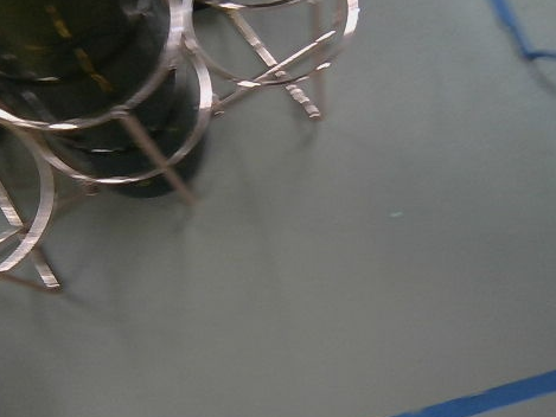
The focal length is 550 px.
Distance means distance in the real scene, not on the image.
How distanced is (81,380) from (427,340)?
0.180 m

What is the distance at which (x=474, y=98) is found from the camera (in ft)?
1.045

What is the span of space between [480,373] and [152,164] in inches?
7.59

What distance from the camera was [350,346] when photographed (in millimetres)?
282

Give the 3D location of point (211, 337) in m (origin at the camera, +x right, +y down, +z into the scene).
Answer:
(-0.035, 0.067, 0.287)

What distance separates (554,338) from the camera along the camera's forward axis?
277 mm

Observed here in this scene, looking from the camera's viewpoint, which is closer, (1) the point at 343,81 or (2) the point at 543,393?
(2) the point at 543,393

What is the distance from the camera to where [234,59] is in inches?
13.16

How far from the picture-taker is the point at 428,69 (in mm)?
326

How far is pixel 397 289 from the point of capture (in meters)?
0.289

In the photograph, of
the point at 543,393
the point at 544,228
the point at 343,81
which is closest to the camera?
the point at 543,393

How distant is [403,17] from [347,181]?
112 mm

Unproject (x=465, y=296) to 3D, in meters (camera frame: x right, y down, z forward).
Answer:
(0.097, 0.046, 0.286)

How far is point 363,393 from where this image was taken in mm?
275

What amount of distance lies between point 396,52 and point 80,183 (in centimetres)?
20.0

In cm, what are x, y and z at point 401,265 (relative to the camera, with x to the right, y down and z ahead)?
(6.6, 3.1, 29.2)

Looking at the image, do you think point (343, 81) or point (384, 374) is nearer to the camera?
point (384, 374)

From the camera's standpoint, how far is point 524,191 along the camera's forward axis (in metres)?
0.301

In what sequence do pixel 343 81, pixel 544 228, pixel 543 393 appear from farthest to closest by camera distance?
pixel 343 81 → pixel 544 228 → pixel 543 393

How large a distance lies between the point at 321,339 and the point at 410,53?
17.5cm

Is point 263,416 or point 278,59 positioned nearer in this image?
point 263,416

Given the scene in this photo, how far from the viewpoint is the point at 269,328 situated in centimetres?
28.7

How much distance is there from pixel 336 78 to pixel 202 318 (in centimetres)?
15.8
